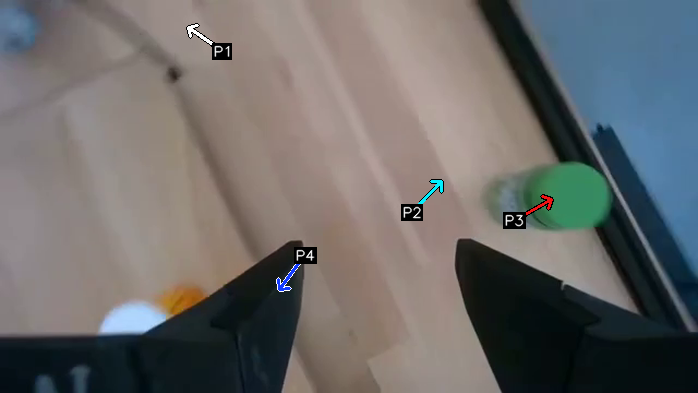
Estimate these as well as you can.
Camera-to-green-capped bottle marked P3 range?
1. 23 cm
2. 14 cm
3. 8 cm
1
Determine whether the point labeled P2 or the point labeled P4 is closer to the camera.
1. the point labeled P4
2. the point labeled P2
1
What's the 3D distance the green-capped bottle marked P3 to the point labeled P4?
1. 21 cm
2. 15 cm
1
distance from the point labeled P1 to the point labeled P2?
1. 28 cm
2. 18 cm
1
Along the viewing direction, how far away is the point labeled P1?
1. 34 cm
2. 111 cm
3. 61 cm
1
